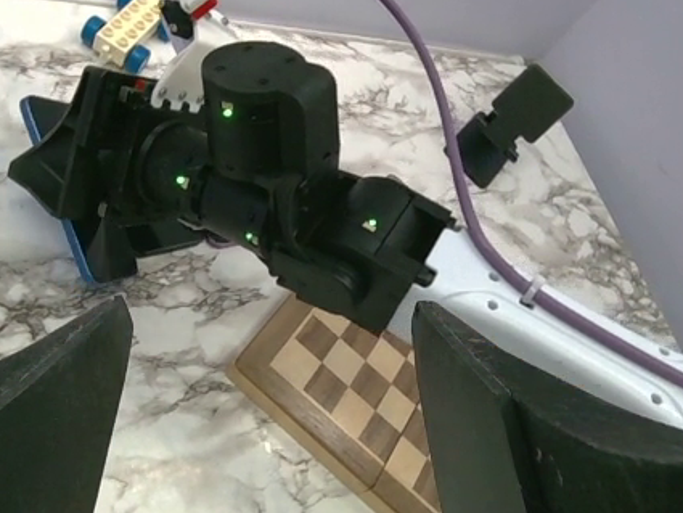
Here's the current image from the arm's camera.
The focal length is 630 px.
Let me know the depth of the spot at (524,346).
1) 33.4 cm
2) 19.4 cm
1
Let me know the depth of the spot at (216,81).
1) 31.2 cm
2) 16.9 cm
1
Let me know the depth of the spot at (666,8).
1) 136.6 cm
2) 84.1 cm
2
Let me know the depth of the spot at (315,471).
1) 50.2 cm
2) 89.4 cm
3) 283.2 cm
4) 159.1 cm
1
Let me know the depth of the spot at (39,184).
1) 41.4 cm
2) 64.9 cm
1
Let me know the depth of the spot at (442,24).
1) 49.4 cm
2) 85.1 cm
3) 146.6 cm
2
